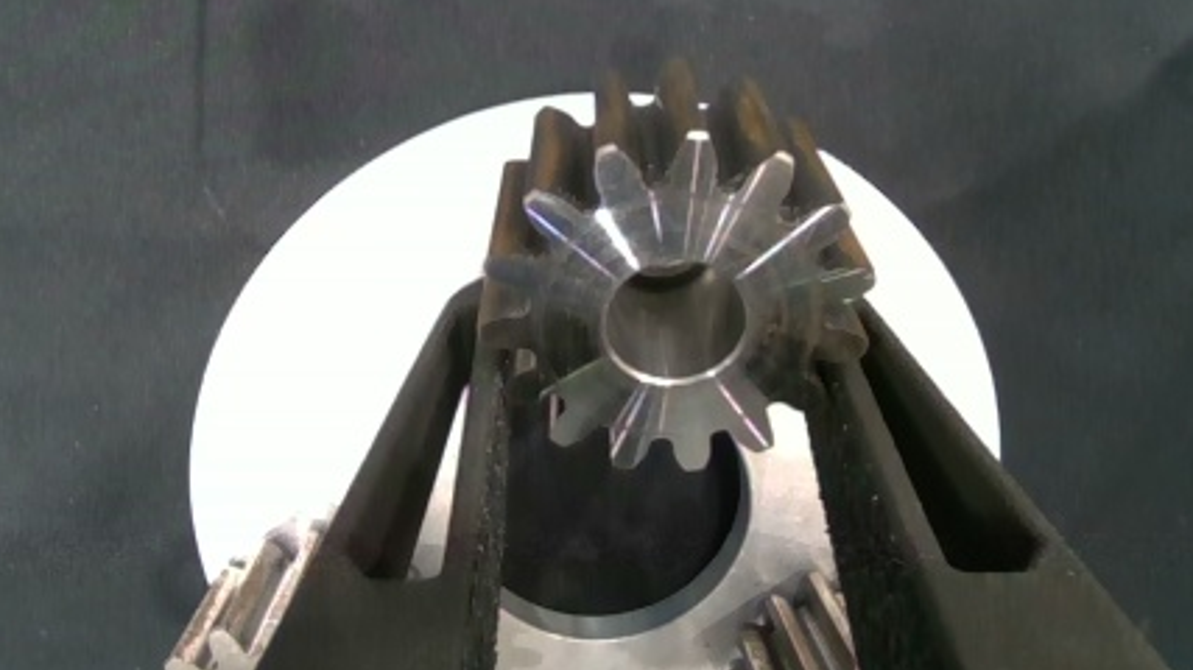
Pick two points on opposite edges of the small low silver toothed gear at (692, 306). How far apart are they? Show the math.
True size ≈ 3.6 cm
Opposite edges: (633, 159), (750, 449)
Size in the image = √((750 - 633)² + (449 - 159)²) = 313 px
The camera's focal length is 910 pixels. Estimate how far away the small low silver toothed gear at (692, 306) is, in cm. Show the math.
Distance from the camera = focal length · true size / size in the image = 910 · 3.6 / 313 = 10.5 cm
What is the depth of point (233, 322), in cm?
14.2
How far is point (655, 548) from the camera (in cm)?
16.1
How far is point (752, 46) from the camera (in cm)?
14.0
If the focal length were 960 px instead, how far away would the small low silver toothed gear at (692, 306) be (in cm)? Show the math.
Distance from the camera = focal length · true size / size in the image = 960 · 3.6 / 313 = 11.0 cm
